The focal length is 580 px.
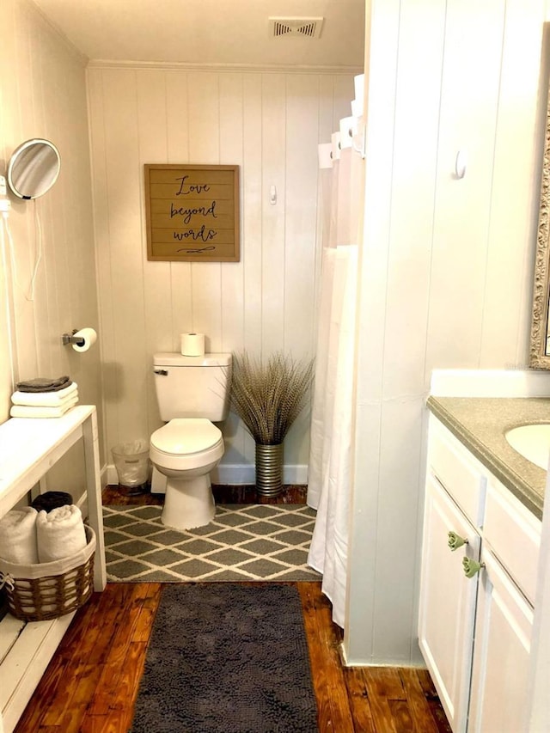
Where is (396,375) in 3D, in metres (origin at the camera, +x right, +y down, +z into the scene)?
(0.37, 0.03, 1.78)

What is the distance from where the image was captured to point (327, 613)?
2.21 meters

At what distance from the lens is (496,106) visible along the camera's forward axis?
1.65 metres

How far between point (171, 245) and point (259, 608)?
192cm

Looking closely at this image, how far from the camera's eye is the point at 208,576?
245 centimetres

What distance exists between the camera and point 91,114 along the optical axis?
304cm

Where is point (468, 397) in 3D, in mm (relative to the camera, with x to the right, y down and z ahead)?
(594, 95, 1773)

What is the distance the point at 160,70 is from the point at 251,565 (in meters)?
2.50

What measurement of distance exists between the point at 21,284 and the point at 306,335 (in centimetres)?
158

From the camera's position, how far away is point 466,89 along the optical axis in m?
1.64

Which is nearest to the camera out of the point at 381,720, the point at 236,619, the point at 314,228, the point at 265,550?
the point at 381,720

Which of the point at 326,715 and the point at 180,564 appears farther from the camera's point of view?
the point at 180,564

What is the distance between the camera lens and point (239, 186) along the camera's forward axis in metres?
3.11

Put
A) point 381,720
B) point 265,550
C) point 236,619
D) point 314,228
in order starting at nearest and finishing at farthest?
1. point 381,720
2. point 236,619
3. point 265,550
4. point 314,228

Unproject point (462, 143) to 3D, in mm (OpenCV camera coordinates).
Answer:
(540, -643, 1666)

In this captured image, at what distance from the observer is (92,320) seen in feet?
10.3

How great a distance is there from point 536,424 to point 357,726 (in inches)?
39.7

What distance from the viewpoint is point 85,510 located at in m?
2.98

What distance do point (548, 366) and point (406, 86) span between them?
3.00ft

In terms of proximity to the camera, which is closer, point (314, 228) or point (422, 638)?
point (422, 638)

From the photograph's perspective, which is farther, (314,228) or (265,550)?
(314,228)

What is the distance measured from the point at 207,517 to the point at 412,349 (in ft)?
5.25

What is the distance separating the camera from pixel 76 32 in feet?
8.46
